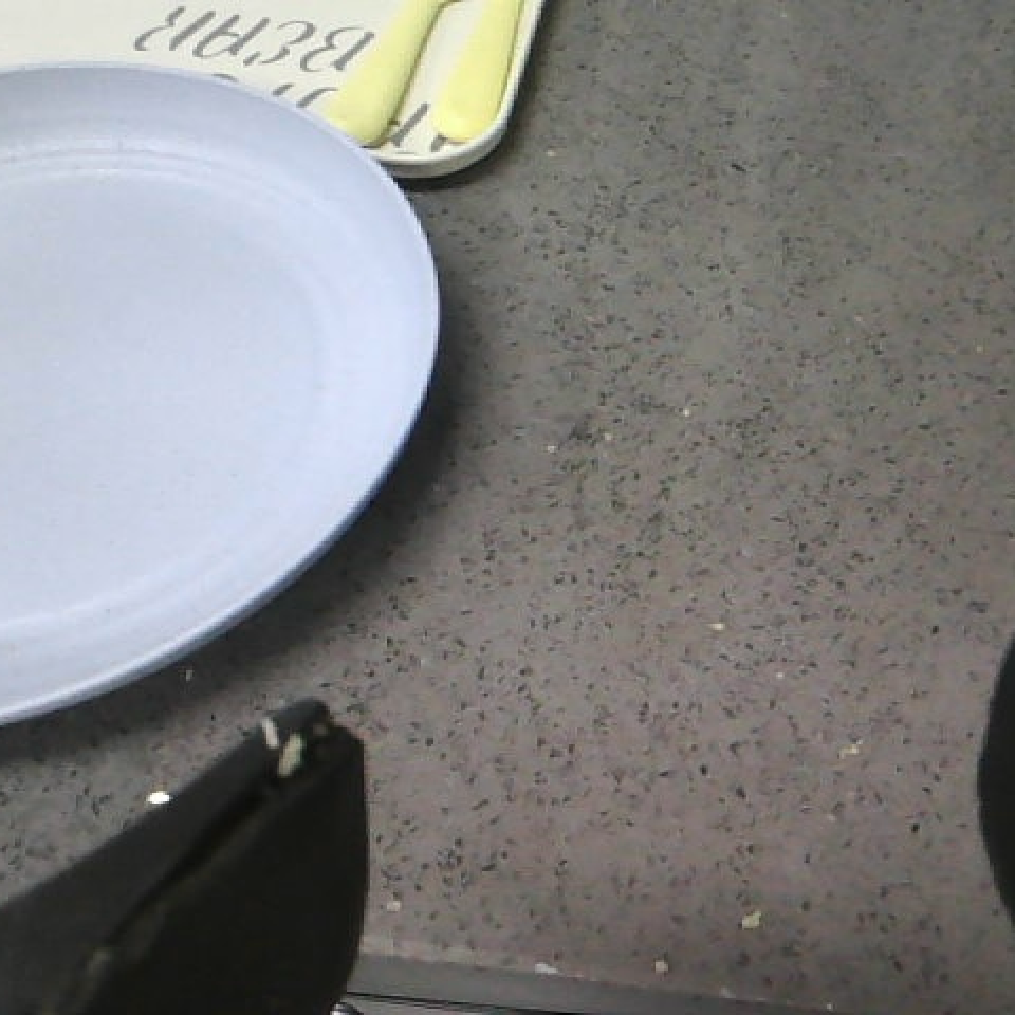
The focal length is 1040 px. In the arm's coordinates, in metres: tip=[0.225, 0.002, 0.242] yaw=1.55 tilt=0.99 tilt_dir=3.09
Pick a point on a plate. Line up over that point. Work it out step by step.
Plate: at (208, 305)
Spot straight below the gripper: (644, 999)
Gap right in the image ~ -0.133 m
Gap up in the image ~ 0.191 m
Image right, in the arm's axes = (cos(yaw), sin(yaw)) = (cos(1.55), sin(1.55)) = (0.021, 1.000)
Image up, in the arm's axes = (-sin(yaw), cos(yaw)) = (-1.000, 0.021)
Move = gap right * image right + gap up * image up = -0.133 * (0.021, 1.000) + 0.191 * (-1.000, 0.021) = (-0.194, -0.129) m
Goal = tip + move = (0.225, 0.002) + (-0.194, -0.129) = (0.031, -0.127) m
Distance to move = sqrt((-0.194)**2 + (-0.129)**2) = 0.233 m
Already lined up (within 0.02 m)? 0.233 >= 0.02, so no
